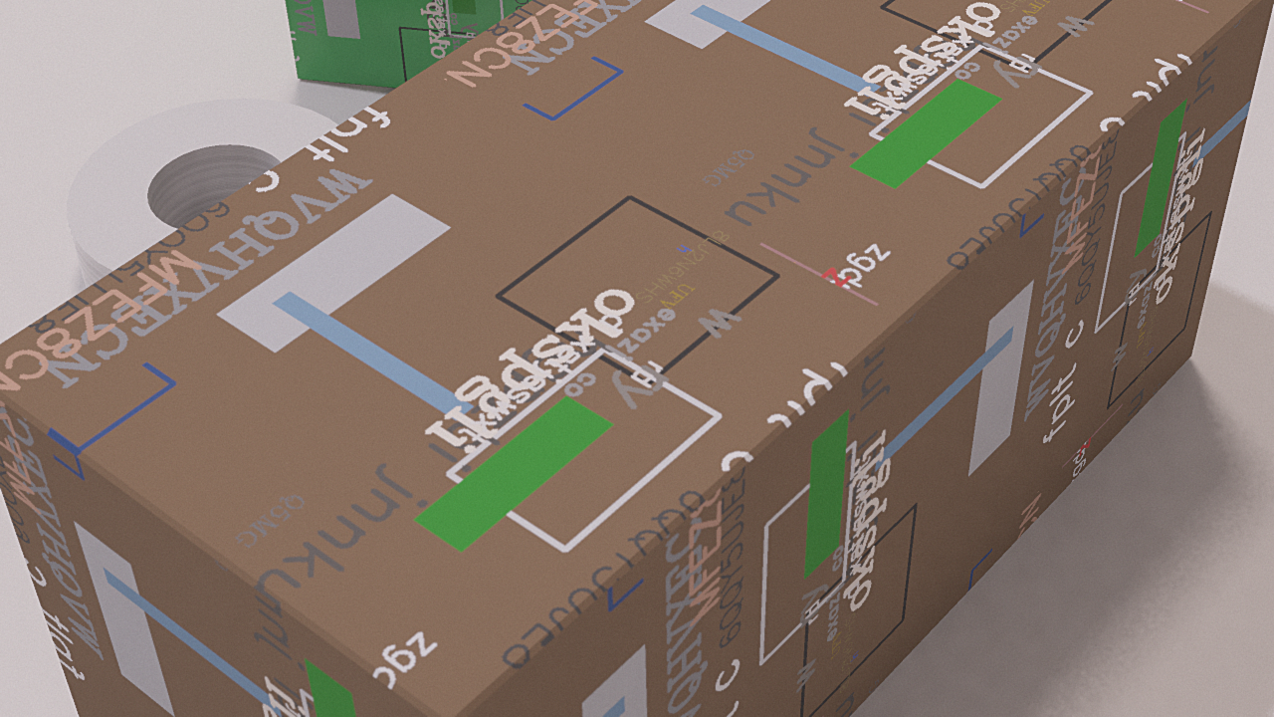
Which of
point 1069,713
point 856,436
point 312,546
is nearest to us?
point 312,546

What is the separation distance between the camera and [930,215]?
33.3 cm

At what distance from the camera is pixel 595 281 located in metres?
0.322

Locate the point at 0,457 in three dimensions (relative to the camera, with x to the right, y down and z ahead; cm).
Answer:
(-10.0, 1.6, 32.1)

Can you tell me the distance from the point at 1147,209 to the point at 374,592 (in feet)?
0.578

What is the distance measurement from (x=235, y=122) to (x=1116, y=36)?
0.705ft

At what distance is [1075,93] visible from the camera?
14.01 inches

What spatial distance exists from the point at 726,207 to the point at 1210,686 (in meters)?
0.135

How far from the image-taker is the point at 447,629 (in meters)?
0.272

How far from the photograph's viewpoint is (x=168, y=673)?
32.4cm

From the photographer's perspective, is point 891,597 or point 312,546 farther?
point 891,597

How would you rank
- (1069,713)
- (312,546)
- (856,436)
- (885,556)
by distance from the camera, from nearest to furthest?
(312,546)
(856,436)
(885,556)
(1069,713)

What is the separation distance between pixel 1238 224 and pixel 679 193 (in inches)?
7.67

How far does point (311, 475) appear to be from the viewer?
0.962 ft

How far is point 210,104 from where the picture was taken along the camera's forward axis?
1.604ft

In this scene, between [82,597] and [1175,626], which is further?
[1175,626]

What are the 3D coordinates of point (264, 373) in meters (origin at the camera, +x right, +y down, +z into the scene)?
(-0.056, 0.002, 0.309)

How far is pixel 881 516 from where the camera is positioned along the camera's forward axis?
345mm

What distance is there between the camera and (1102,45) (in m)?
0.366

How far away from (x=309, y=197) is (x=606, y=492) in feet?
0.275

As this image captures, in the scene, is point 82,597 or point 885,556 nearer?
point 82,597

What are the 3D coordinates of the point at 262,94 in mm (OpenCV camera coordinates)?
(-96, -68, 523)
